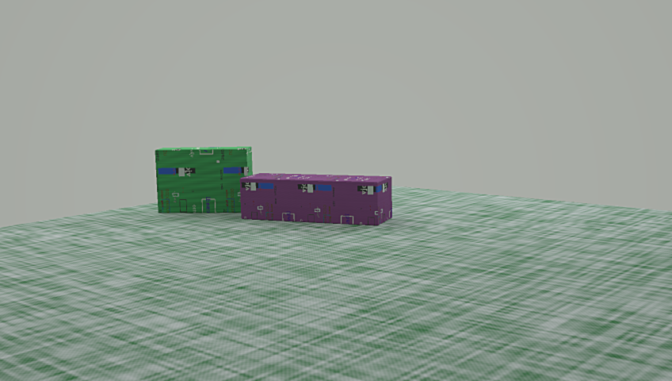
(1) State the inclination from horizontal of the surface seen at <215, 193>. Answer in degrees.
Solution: 90 degrees
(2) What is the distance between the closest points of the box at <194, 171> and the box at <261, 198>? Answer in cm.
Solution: 1.1 cm
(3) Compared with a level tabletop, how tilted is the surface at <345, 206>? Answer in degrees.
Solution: 90 degrees
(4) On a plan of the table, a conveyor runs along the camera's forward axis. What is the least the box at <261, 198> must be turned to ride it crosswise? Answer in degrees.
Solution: 21 degrees
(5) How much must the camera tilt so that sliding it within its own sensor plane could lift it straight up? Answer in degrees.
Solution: 8 degrees
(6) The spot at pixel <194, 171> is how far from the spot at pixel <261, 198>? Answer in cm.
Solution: 9.4 cm
